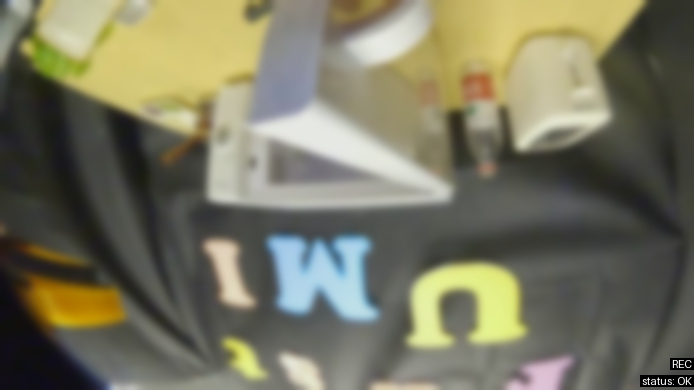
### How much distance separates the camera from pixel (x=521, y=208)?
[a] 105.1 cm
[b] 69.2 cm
[b] 69.2 cm

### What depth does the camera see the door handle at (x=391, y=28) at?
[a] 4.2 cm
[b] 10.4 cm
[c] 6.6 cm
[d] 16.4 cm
[b] 10.4 cm

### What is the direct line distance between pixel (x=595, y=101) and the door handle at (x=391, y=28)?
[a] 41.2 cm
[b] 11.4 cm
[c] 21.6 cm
[a] 41.2 cm

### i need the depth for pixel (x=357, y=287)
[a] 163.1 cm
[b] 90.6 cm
[b] 90.6 cm

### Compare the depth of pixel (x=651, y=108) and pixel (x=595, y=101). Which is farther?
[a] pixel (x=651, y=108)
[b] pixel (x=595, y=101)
[a] pixel (x=651, y=108)

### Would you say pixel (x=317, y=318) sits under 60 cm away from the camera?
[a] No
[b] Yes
[a] No

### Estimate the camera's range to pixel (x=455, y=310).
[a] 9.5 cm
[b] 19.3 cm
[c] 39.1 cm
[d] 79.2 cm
[d] 79.2 cm

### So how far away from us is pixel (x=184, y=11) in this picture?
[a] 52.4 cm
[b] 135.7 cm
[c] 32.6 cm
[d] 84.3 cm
[c] 32.6 cm

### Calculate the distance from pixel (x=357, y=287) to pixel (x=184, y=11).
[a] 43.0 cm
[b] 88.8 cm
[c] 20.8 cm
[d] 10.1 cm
[b] 88.8 cm

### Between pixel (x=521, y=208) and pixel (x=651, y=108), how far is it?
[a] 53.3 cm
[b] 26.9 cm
[a] 53.3 cm

